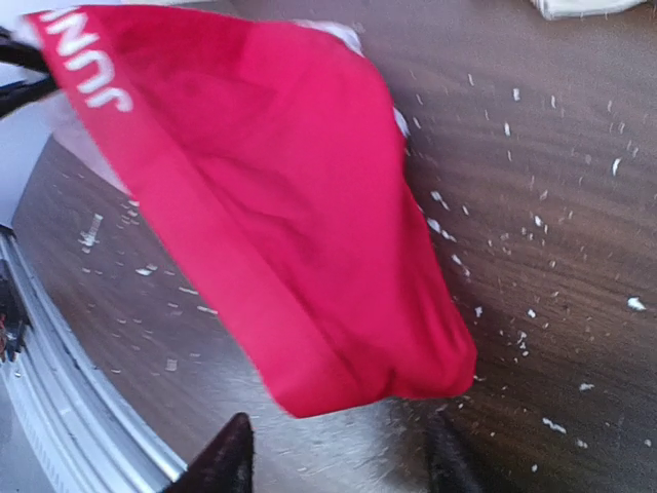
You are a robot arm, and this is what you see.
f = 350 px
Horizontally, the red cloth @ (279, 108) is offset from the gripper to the left.
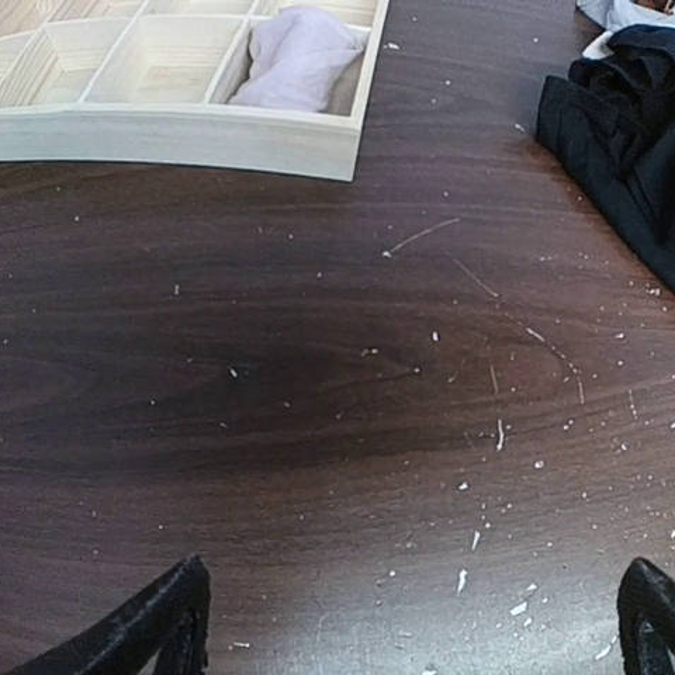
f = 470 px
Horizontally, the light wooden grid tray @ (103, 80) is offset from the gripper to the left.
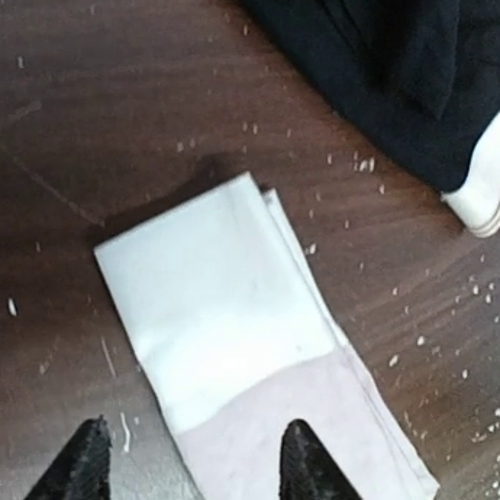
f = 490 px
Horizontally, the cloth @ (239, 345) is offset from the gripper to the right.
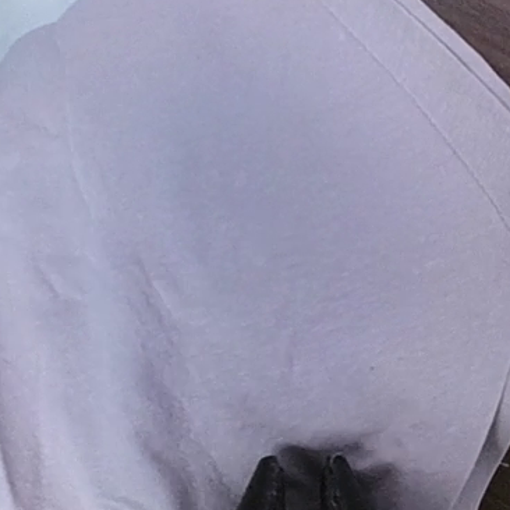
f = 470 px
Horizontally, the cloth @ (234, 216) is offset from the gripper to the left.
